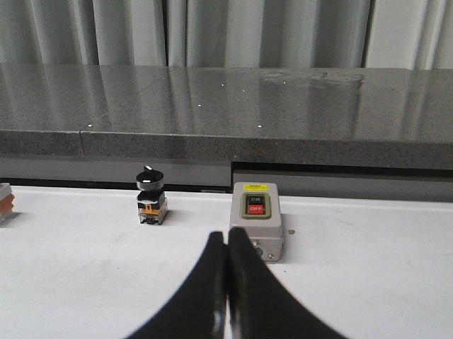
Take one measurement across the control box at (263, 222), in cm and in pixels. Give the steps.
Physical size ~ 5.6 cm
Edges: (230, 222), (282, 222)
Size in the image = 282 - 230 = 52 px
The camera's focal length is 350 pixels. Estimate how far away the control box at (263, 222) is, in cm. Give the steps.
Depth = focal length * physical size / size in the image = 350 * 5.6 / 52 = 37.7 cm
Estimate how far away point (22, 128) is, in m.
0.524
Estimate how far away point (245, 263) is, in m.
0.089
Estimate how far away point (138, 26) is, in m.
1.044
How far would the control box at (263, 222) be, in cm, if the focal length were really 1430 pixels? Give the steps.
Depth = focal length * physical size / size in the image = 1430 * 5.6 / 52 = 154.0 cm
